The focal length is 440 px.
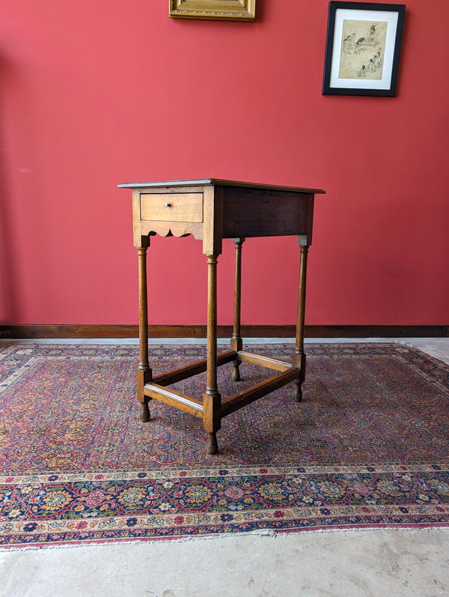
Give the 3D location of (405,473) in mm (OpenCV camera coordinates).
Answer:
(646, 621, 1553)

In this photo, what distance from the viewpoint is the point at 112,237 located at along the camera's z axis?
2.98m

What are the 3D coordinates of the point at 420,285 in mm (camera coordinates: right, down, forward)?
(1436, -98, 3188)

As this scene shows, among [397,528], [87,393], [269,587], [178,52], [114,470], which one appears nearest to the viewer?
[269,587]

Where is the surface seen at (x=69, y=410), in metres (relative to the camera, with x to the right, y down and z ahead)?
(-0.71, 0.51, 1.99)

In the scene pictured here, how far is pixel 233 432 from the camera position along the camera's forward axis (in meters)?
1.82

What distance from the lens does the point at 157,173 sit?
292 cm

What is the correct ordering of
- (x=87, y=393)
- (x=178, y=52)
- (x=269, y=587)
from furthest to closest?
(x=178, y=52) > (x=87, y=393) > (x=269, y=587)

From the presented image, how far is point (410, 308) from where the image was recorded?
3205 millimetres

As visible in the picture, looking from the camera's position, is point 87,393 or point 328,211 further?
point 328,211

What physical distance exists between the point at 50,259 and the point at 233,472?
209cm

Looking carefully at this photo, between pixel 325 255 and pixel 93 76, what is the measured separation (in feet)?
6.37

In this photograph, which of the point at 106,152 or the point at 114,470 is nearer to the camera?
the point at 114,470

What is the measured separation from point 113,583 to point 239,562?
32 centimetres

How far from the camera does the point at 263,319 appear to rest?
3133mm

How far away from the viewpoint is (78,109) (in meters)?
2.83

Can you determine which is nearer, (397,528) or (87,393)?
(397,528)

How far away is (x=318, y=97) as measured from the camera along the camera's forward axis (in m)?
2.92

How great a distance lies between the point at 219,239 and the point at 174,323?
5.37 feet

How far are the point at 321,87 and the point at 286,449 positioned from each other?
7.77 ft

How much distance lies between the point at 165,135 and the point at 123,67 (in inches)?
19.1

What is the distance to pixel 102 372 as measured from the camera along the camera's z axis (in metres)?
2.46

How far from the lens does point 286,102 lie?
290 cm
